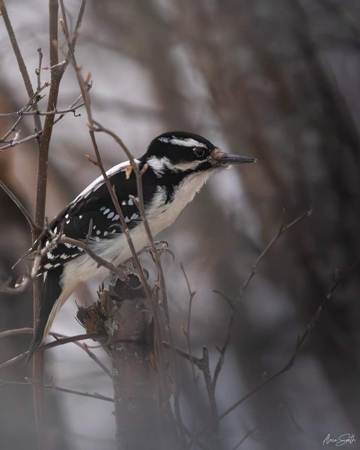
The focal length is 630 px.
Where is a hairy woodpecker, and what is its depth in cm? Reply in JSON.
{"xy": [106, 232], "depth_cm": 44.8}
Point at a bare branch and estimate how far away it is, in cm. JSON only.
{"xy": [244, 286], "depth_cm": 46.0}
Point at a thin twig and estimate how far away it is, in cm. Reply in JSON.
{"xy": [116, 204], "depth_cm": 37.3}
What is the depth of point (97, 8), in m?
0.577
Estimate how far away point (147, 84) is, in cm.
58.9
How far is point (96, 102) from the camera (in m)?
0.543
